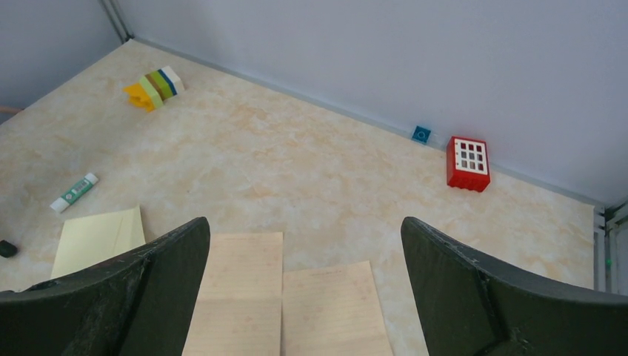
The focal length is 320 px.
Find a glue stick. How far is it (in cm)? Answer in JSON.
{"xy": [86, 183], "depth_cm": 55.7}
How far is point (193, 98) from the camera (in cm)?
71.0
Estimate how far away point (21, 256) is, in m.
0.494
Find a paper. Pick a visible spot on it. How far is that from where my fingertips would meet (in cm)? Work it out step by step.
Where the fingertips would meet: at (305, 224), depth ≈ 14.9 cm
Paper: at (332, 311), depth ≈ 45.4 cm
Forward = object depth - fingertip depth = 45.4 - 14.9 = 30.5 cm
Right of the fingertips ≈ 3.0 cm
Down from the fingertips ≈ 16.5 cm
Distance = √(forward² + right² + down²) = √(30.5² + 3.0² + 16.5²) = 34.8 cm
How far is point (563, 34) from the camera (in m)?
0.427
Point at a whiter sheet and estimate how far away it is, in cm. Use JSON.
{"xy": [98, 236], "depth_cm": 51.4}
